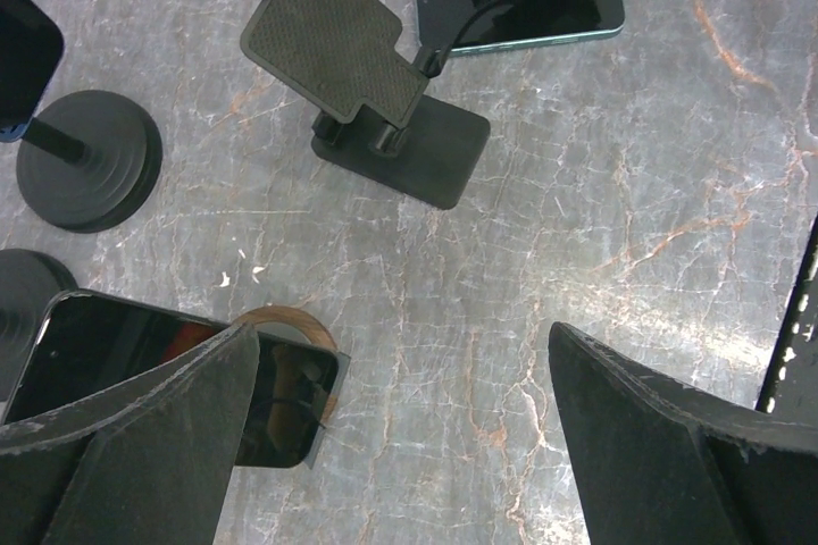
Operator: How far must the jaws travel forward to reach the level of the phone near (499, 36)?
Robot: 10.9 in
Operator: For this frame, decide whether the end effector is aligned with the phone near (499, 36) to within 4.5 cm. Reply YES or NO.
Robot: NO
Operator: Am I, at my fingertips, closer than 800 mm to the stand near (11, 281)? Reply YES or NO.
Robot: YES
